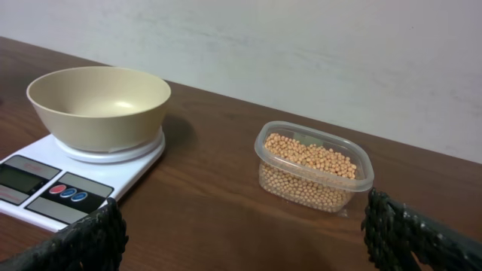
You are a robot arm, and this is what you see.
If you ran np.flipud on the photo, which side would the white scale at 59,180 appear on, left or right? Answer in JSON.
=> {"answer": "left"}
Would swinging the camera left bring the bowl at 99,104 closer to the middle of the image? Answer in JSON.
=> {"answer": "yes"}
